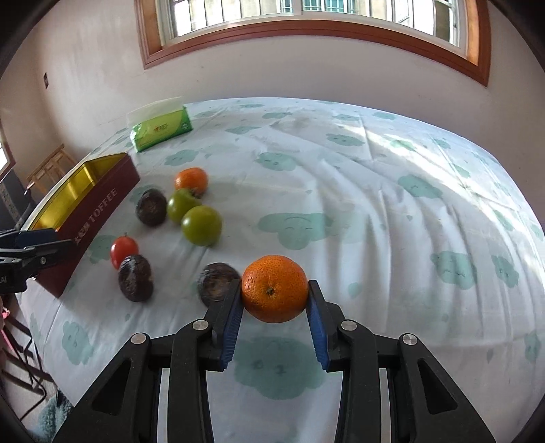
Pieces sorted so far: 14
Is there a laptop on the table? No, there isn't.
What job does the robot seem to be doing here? It seems to be picking up round, fruit-like items from a table.
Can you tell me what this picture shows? A black gripper holds an orange fruit over a table with a cloud-patterned cover, with other fruit-like items and a dark red box with a yellow inside nearby.
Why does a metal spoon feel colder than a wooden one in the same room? Metal conducts heat away from your hand faster than wood does.
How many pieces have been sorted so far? 14 pieces
Tell me: the tangerine seen at (274,288) or the point at (158,351), which is nearer the camera? Answer in a sentence. I'd say the point at (158,351).
In terms of distance to the camera, which is greater: the point at (210,343) or the point at (273,157)? Tell me briefly. The point at (273,157), I'd say.
